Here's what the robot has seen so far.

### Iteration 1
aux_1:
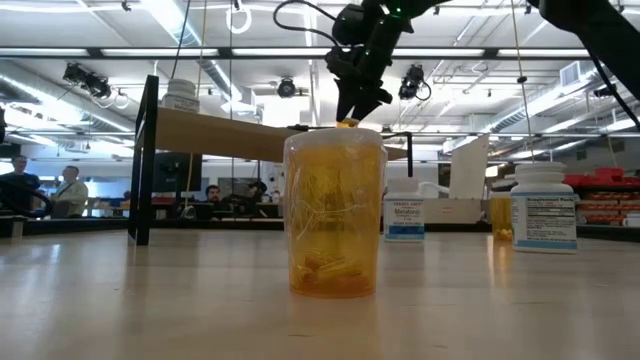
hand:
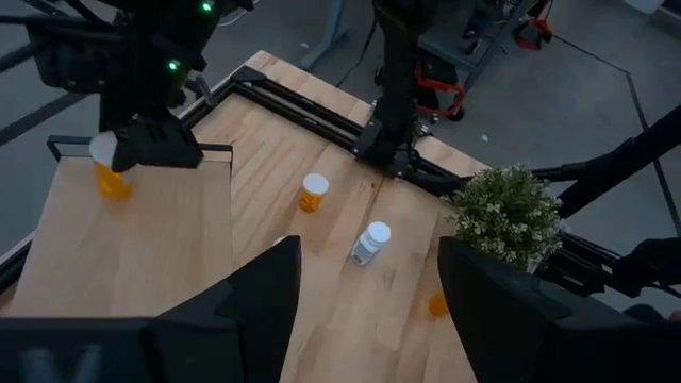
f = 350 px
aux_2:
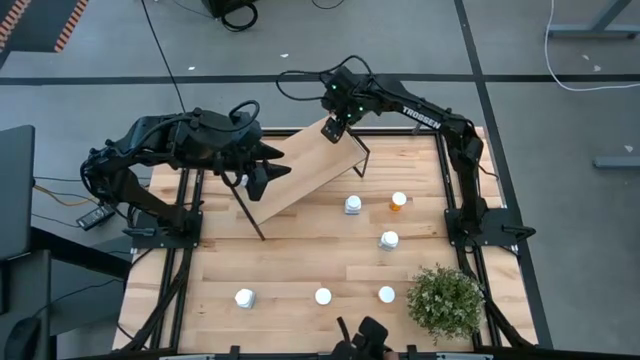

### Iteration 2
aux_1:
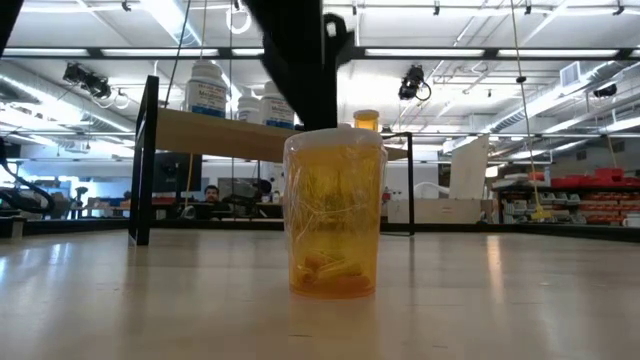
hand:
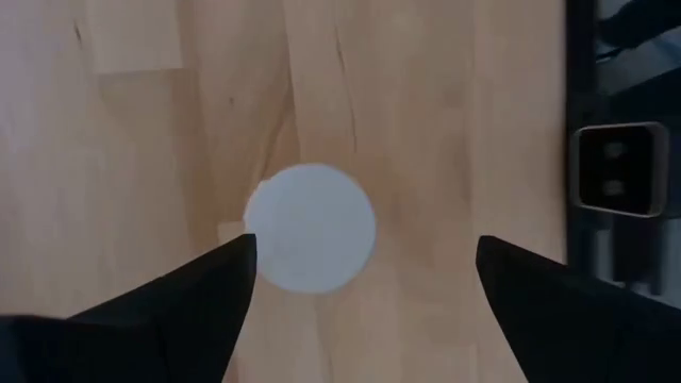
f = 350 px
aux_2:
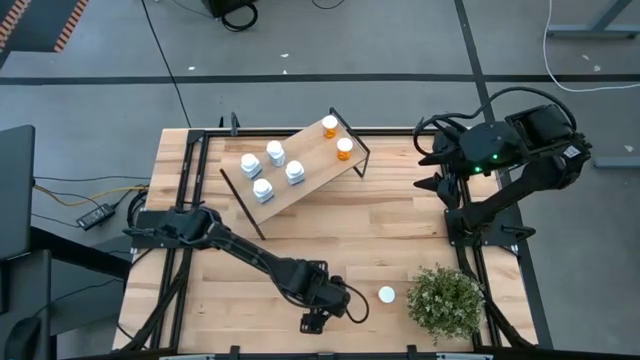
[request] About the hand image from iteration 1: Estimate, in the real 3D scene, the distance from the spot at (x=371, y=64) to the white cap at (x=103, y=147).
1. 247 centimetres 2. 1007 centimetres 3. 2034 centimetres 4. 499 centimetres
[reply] 1
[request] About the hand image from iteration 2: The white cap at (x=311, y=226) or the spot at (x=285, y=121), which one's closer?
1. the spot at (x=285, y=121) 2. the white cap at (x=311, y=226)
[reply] 2
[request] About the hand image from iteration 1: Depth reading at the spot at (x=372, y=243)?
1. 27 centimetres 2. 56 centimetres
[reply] 2
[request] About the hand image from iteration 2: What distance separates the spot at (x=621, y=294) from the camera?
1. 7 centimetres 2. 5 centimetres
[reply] 1
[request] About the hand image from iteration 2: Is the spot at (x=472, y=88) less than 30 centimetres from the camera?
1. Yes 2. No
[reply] 1
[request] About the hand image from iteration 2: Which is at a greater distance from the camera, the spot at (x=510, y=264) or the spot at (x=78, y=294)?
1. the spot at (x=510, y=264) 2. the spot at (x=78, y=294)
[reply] 2
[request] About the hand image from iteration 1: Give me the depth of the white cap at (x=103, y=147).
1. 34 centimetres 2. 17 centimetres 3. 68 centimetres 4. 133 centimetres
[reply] 1
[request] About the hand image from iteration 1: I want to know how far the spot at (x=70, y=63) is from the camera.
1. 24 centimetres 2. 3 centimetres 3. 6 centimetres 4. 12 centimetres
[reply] 1
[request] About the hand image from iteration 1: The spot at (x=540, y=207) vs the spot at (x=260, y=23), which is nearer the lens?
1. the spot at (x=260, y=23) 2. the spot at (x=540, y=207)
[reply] 2
